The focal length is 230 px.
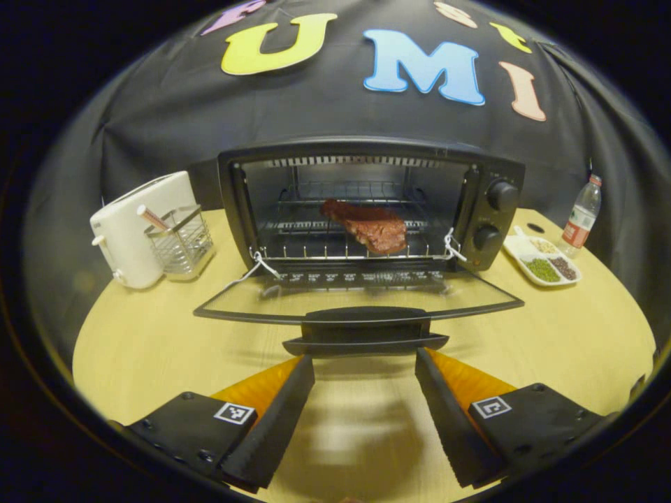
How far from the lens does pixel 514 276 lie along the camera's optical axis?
0.287 metres

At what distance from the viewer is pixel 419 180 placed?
368 millimetres

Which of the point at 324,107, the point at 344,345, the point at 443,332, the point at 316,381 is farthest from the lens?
the point at 324,107

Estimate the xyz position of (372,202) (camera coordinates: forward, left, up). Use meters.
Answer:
(0.445, -0.074, 0.116)

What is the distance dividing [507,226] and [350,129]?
0.449 metres

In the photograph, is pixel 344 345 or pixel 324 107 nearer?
pixel 344 345

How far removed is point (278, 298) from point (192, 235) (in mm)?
206

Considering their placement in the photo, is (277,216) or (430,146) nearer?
(430,146)

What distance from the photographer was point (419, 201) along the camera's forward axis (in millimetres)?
377

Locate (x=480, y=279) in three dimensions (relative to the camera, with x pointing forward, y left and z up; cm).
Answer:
(28.1, -21.5, -4.6)

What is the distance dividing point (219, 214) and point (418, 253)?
52.9cm

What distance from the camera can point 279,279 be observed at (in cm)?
31.2

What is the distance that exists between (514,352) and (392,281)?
0.202m

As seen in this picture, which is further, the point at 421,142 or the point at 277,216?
the point at 277,216

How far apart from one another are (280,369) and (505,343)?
0.254 m

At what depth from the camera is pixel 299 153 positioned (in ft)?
0.648

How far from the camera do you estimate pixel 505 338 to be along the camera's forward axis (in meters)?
0.196

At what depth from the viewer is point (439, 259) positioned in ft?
0.960

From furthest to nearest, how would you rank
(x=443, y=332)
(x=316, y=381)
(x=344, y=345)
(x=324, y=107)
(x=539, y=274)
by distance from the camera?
(x=324, y=107)
(x=539, y=274)
(x=443, y=332)
(x=316, y=381)
(x=344, y=345)

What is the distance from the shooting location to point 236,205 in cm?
24.5

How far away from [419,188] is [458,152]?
0.187 m

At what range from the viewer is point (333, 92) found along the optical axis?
42.8cm

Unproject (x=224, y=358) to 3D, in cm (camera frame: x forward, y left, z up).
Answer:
(20.8, 13.3, -13.7)
